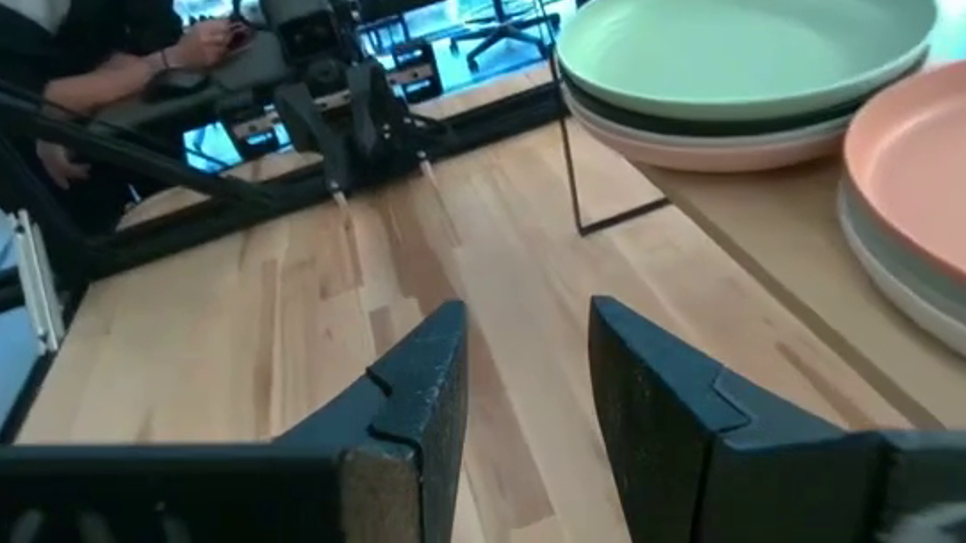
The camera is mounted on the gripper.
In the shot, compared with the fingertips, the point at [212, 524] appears lower.
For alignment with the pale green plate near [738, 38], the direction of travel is right.
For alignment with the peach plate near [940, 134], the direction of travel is right.
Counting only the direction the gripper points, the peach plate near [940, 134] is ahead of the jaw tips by 15.9 centimeters.
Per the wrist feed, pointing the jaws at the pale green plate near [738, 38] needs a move up.
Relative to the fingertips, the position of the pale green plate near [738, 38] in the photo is higher.
